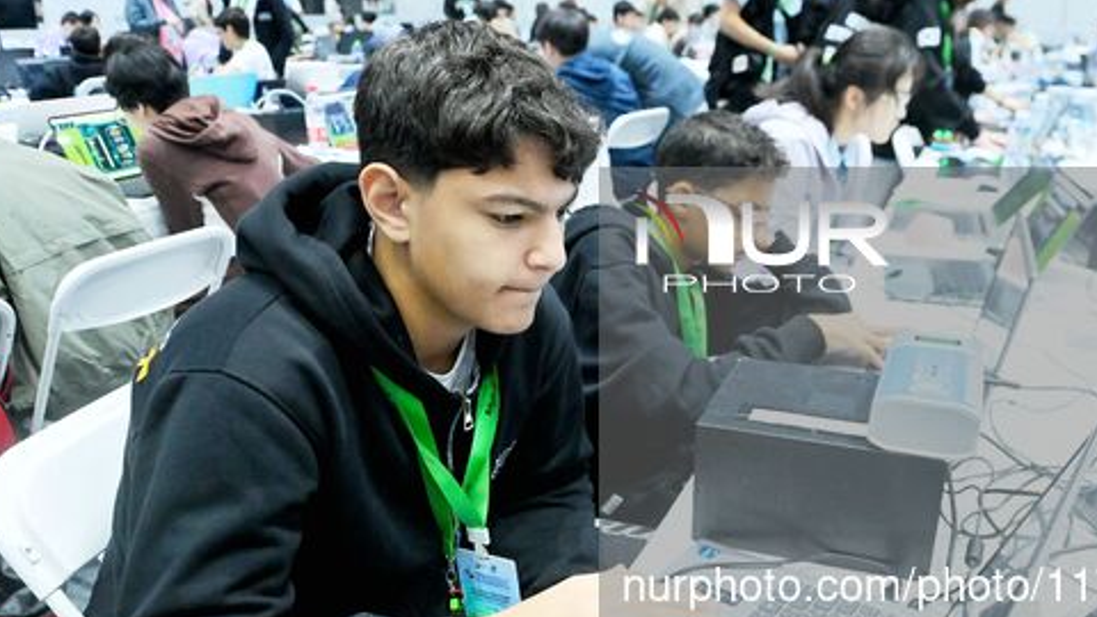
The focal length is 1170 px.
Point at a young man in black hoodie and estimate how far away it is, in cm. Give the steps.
Position in the image: (686, 323)
Opposite edges: (618, 515), (750, 126)
Size in the image = √((750 − 618)² + (515 − 126)²) = 411 px
Physical size ≈ 56.5 cm
Depth = focal length × physical size ÷ size in the image = 1170 × 56.5 ÷ 411 = 160.8 cm
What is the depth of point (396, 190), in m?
1.025
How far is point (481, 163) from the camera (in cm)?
99.3
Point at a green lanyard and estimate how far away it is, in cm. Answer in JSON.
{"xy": [444, 481], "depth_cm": 109.4}
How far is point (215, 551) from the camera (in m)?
0.887
